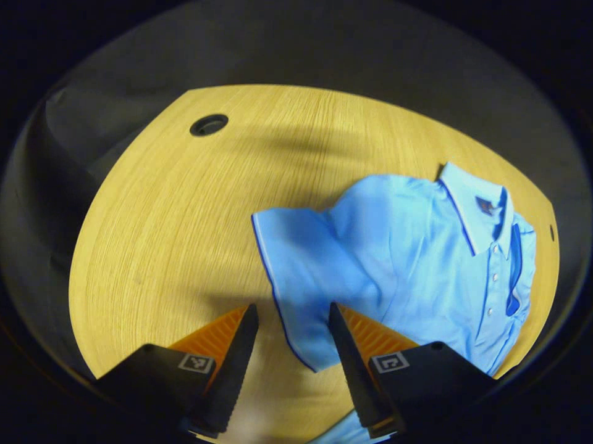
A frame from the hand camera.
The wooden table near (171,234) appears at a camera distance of 161 mm.
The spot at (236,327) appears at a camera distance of 101 mm.
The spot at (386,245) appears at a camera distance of 154 mm.
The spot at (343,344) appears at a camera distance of 94 mm.
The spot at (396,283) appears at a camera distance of 143 mm.
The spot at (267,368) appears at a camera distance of 119 mm.
